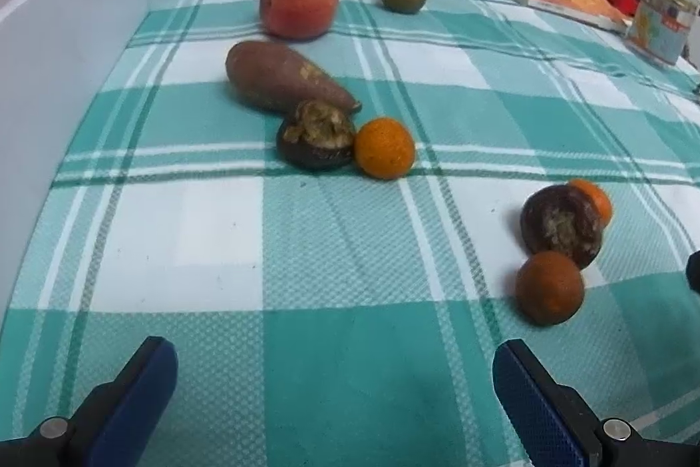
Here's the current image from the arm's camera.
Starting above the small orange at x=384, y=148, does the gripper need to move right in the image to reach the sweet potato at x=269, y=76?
no
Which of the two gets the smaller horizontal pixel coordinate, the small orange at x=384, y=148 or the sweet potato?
the sweet potato
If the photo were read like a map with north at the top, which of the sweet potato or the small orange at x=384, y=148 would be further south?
the small orange
